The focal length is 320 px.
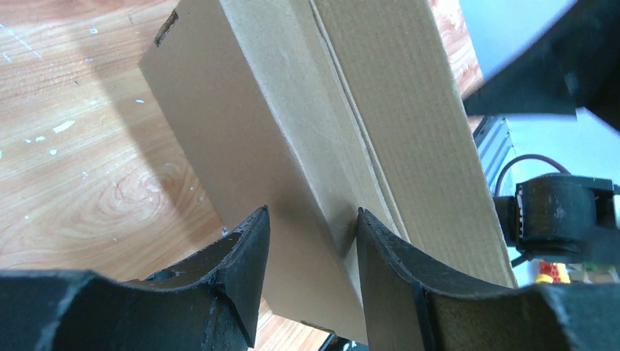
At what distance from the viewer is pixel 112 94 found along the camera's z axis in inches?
6.55

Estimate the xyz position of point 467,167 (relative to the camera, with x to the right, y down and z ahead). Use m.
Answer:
(0.065, -0.005, 0.135)

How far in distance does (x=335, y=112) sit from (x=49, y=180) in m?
0.136

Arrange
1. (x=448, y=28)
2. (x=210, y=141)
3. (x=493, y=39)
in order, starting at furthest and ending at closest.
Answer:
(x=493, y=39) → (x=448, y=28) → (x=210, y=141)

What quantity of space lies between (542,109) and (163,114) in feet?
0.707

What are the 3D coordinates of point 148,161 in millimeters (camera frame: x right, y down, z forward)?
(-93, -10, 175)

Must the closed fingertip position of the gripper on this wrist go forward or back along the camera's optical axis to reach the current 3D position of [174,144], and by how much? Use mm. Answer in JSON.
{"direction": "forward", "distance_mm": 36}

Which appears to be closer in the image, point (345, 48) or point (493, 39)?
point (345, 48)

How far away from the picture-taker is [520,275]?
0.554 m

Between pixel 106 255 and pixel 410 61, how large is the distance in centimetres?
17.0

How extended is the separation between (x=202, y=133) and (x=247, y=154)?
0.035 meters

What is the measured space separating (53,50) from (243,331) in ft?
0.532

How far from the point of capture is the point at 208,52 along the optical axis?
0.131 meters

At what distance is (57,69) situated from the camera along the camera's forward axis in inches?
5.98

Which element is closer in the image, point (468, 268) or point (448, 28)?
point (468, 268)

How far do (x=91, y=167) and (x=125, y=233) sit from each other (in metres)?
0.037

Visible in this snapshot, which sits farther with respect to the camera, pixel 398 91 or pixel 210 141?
pixel 210 141

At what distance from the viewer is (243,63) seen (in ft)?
0.396

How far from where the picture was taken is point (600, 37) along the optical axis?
0.493 ft

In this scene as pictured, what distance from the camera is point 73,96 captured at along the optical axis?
155 millimetres

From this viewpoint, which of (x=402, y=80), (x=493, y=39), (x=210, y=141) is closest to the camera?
(x=402, y=80)

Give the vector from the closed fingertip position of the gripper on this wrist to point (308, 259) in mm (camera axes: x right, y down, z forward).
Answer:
(-2, 22, 4)

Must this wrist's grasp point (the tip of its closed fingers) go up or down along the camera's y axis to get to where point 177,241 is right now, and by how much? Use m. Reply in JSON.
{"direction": "down", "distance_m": 0.019}

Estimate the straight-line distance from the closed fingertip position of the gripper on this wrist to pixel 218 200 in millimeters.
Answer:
69

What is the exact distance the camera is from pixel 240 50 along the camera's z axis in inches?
4.65

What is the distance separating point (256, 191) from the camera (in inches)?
6.18

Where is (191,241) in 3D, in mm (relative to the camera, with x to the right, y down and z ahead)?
(-73, 37, 185)
